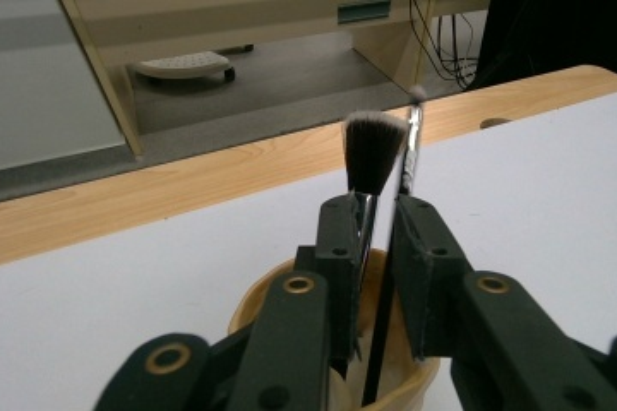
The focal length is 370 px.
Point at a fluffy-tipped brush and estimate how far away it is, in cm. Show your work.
Position in the image: (372, 149)
Edge pixels: (375, 112), (375, 194)
Apparent size = 194 - 112 = 82 px
True size ≈ 3.0 cm
Depth = focal length * true size / apparent size = 370 * 3.0 / 82 = 13.5 cm
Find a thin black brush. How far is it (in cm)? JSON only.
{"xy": [412, 136], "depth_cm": 13.7}
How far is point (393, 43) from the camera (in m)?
1.68
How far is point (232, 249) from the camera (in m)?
0.26
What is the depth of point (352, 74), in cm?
181.0
